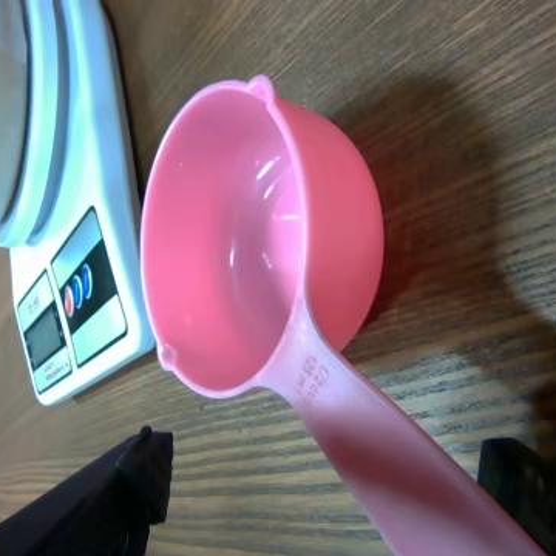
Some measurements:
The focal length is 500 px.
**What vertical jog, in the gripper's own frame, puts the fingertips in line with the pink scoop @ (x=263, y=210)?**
up 3.2 cm

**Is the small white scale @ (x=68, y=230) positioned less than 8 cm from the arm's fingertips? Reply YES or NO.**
NO

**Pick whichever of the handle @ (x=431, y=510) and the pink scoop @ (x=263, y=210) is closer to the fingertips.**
the handle

